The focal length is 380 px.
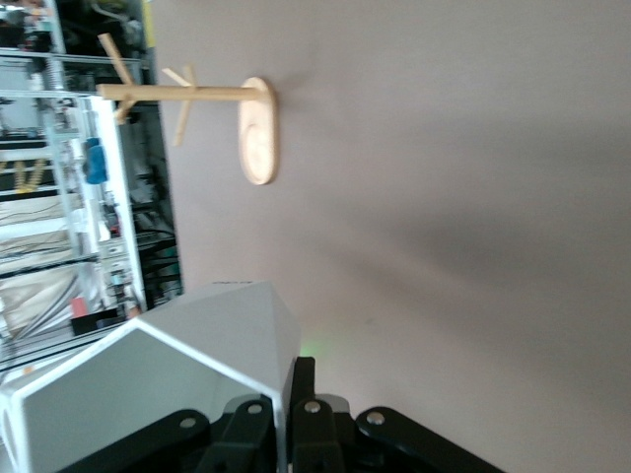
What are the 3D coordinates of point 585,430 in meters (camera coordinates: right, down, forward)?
(0.279, 0.201, 0.395)

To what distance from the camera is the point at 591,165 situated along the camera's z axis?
0.34 m

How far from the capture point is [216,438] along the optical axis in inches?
4.25

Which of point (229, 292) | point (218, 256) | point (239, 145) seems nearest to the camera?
point (229, 292)

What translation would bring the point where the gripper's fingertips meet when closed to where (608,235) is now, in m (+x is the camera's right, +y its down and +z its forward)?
(0.274, -0.063, 0.179)

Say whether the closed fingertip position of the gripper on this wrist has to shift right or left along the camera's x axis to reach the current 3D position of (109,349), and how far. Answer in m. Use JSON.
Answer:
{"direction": "left", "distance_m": 0.065}

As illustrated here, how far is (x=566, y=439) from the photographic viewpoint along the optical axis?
1.363ft

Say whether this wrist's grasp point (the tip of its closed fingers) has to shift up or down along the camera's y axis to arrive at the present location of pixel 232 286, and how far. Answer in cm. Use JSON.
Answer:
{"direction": "up", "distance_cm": 3.6}

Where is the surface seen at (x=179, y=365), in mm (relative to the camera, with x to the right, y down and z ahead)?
(-61, 56, 167)

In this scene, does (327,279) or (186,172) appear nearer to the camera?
(327,279)

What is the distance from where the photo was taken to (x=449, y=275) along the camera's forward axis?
50.1 cm

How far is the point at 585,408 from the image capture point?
1.280ft

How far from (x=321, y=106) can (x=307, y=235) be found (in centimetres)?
25.0

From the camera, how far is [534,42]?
36.5 cm

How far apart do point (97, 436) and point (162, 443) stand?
64mm

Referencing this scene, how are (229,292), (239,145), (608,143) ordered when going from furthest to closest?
(239,145)
(608,143)
(229,292)

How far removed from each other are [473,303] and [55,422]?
17.61 inches

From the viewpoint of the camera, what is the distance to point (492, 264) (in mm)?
444

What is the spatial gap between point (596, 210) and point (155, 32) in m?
1.41

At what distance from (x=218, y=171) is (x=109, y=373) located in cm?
98.6

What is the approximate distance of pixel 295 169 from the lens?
75.4 centimetres

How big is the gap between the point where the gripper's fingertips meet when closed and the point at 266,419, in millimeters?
52

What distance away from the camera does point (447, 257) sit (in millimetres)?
500

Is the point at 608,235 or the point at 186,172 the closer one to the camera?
the point at 608,235

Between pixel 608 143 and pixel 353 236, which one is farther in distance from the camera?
pixel 353 236

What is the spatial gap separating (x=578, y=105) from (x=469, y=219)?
0.16 m

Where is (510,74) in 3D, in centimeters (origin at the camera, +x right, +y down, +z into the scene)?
(19.8, -16.9, 39.0)
